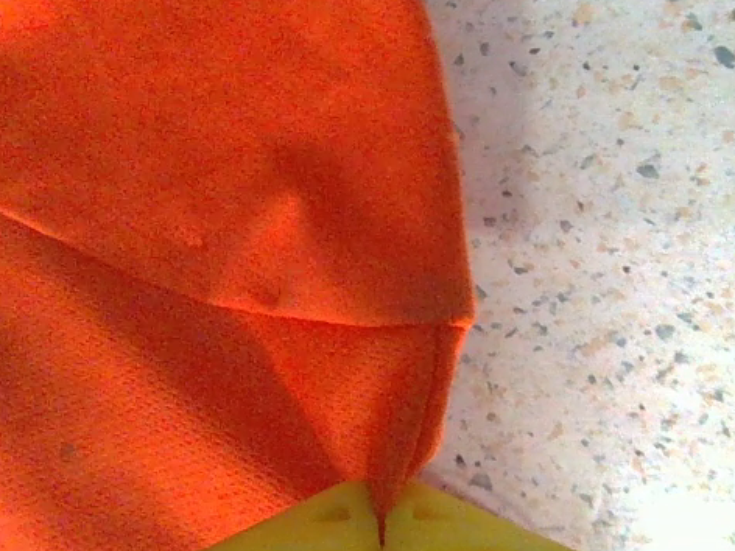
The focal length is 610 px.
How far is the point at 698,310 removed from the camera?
0.13 metres

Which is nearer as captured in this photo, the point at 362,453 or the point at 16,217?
the point at 362,453

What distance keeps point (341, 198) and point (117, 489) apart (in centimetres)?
8.7

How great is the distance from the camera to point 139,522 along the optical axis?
143 mm

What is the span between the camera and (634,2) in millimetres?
125

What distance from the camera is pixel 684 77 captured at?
0.409ft

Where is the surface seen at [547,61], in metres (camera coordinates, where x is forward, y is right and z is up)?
(0.130, 0.038, 0.046)

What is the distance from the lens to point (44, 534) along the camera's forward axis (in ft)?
0.47

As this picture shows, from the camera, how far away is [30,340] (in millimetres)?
150

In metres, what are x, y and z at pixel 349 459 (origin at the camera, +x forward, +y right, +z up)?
(0.129, -0.004, -0.039)

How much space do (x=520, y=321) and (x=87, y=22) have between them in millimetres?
124

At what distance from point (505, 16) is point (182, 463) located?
0.402ft

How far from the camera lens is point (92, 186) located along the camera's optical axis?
148 mm

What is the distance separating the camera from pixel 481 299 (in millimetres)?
140

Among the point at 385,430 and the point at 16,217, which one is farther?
the point at 16,217

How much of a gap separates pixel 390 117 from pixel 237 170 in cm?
3.7

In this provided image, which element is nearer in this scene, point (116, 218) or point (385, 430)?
point (385, 430)

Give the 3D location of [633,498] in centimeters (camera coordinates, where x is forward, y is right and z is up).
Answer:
(13.9, 6.2, -5.2)

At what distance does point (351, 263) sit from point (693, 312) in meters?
0.07

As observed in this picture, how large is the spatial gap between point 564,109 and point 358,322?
64mm

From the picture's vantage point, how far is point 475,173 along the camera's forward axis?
0.14m
